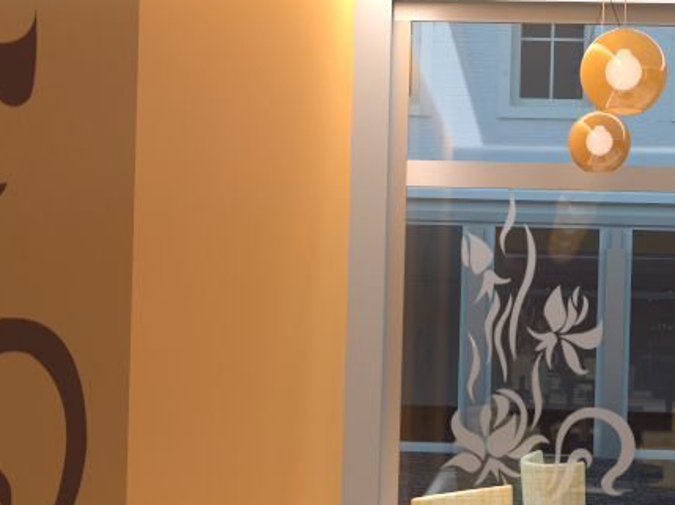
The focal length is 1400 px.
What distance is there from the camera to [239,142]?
4.83m

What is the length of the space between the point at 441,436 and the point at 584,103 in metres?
1.97

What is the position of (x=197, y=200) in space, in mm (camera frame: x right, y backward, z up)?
(-415, -4250, 153)

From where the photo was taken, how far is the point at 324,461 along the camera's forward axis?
6895mm

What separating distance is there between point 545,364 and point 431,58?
1.77 meters

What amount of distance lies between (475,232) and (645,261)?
934mm

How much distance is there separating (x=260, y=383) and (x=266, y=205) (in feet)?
2.19

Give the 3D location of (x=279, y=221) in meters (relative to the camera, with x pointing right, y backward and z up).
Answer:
(-0.23, -5.57, 0.12)

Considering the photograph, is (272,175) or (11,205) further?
(272,175)

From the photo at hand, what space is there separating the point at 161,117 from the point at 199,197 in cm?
47

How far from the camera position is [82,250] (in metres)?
3.21

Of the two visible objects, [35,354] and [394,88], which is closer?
[35,354]

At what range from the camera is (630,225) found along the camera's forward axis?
745 centimetres

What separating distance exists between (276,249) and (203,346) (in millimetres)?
1209

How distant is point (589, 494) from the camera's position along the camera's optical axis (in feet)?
24.3

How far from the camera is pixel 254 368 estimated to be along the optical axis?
5.13 metres

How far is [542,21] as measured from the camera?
298 inches

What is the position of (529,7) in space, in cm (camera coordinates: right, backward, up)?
(104, -759, 133)

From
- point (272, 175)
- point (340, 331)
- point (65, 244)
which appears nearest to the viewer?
point (65, 244)

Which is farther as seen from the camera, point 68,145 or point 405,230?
point 405,230

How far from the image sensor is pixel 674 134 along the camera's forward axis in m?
7.45

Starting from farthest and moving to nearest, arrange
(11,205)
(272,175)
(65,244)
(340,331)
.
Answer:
(340,331) > (272,175) > (65,244) > (11,205)

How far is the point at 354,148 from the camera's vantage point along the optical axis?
299 inches
